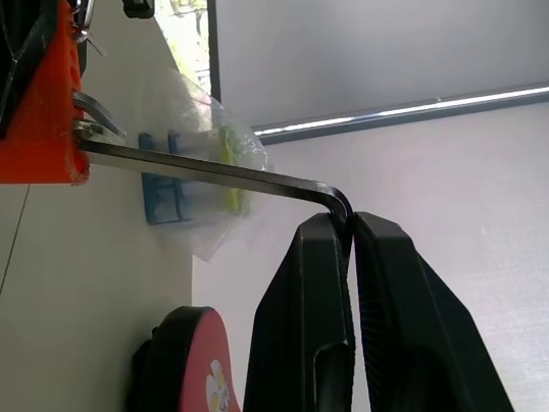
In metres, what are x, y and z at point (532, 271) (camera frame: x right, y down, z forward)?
(0.421, 0.108, 0.649)

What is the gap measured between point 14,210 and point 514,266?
698 mm

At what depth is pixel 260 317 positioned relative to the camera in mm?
69

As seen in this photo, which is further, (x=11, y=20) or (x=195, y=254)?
(x=195, y=254)

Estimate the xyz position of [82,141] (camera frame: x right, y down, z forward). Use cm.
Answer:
(-5.0, -1.7, 10.5)

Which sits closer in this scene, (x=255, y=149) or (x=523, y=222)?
(x=255, y=149)

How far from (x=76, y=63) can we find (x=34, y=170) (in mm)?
31

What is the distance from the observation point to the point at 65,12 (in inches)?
4.24

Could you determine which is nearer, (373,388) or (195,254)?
(373,388)

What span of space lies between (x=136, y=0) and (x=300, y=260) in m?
0.160

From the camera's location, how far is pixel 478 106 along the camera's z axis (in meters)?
0.833

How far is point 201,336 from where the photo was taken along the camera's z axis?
399 mm

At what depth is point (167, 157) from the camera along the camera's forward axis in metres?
0.100

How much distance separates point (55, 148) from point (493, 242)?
734mm

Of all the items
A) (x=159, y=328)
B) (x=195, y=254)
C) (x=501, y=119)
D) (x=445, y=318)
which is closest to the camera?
(x=445, y=318)

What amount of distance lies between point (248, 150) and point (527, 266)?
50.4cm

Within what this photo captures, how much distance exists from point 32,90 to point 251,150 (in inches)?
15.67

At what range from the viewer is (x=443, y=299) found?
0.217ft

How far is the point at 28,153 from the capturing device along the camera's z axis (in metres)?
0.101

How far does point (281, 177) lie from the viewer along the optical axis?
0.098m

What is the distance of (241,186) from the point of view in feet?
0.326

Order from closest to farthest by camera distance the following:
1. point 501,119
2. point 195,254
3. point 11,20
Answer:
1. point 11,20
2. point 195,254
3. point 501,119

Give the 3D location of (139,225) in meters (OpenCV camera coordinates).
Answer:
(-0.159, 0.023, 0.474)
